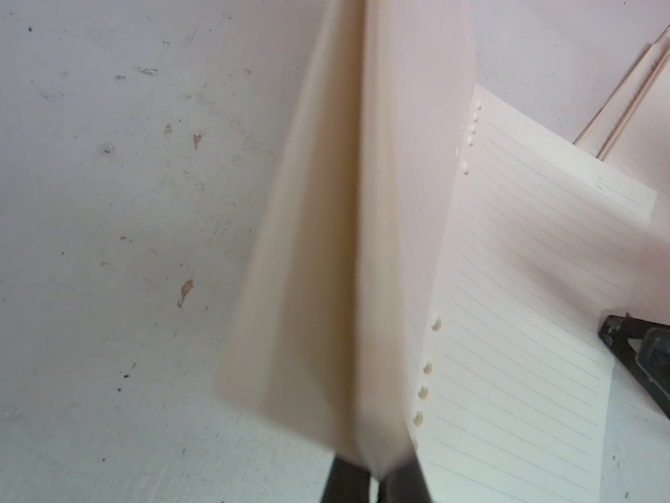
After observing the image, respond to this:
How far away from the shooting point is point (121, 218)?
0.542 ft

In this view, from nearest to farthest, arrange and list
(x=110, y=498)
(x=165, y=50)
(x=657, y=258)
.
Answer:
(x=110, y=498) < (x=165, y=50) < (x=657, y=258)

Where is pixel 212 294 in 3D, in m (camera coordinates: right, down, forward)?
(-0.050, 0.016, 0.172)

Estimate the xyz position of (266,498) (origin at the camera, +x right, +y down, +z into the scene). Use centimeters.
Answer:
(-2.6, 9.1, 17.0)

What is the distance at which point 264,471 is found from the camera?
0.171 meters

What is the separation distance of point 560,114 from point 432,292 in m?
0.164

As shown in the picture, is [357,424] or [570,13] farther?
[570,13]

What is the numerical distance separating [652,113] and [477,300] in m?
0.226

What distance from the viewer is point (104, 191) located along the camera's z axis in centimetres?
16.4

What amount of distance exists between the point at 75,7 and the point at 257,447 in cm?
19.0

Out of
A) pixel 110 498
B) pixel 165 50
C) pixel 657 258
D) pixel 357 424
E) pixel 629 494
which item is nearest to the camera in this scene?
pixel 357 424

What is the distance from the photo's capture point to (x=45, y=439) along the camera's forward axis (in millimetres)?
151

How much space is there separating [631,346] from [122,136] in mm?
293

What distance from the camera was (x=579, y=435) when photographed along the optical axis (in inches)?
8.76

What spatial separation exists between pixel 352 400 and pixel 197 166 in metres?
0.118

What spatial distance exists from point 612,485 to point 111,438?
0.847 feet

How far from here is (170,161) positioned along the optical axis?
17.3 cm

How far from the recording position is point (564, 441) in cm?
21.9

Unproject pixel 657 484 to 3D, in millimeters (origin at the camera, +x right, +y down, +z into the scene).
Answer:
(198, 133, 236)

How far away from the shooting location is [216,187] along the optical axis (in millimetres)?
178

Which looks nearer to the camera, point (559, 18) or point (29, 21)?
point (29, 21)

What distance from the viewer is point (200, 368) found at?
16.8cm
